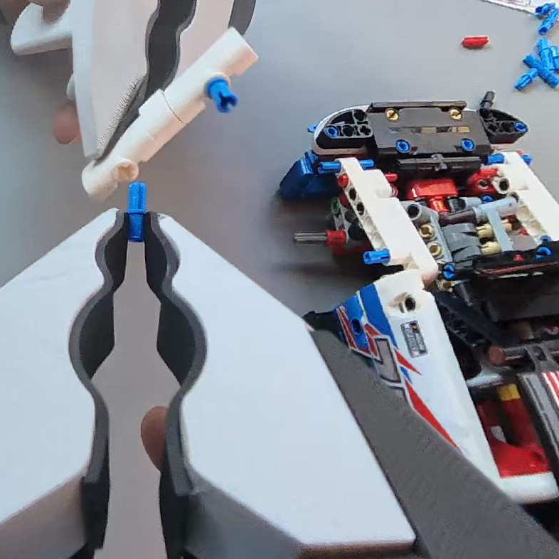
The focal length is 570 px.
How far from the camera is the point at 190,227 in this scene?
25.3cm

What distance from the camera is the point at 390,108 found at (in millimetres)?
274

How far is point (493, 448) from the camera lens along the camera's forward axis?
21.5 cm

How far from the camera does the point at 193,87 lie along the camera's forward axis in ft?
0.48
